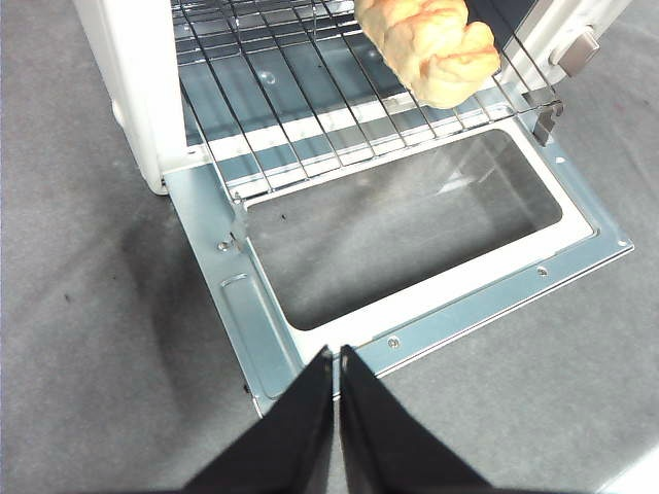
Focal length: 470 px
> what is distance of point (152, 216) to the camera
I need it in m.
0.320
> Quick one: depth of point (261, 216)? I need it in m.
0.339
> What is the distance between point (255, 416) and point (163, 413), measured point to point? I need it in m.
0.053
> What is the true 3D distance from point (261, 216) to point (503, 297)? I need it in m.
0.174
> the depth at point (503, 297)? I need it in m.
0.297
> What distance separates point (255, 416) from the camera? I need it in m.
0.281
> What's the camera's distance to point (194, 424)? I need it in m.
0.271
